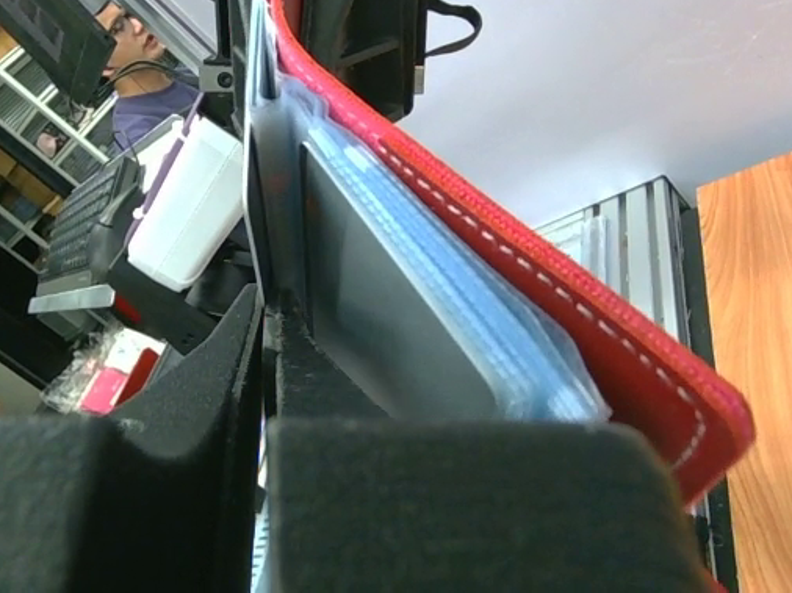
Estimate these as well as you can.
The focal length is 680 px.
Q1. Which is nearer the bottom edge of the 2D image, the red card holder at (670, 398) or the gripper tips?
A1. The red card holder at (670, 398) is nearer the bottom of the 2D image than the gripper tips.

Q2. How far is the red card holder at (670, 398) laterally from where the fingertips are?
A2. Around 4.6 cm right.

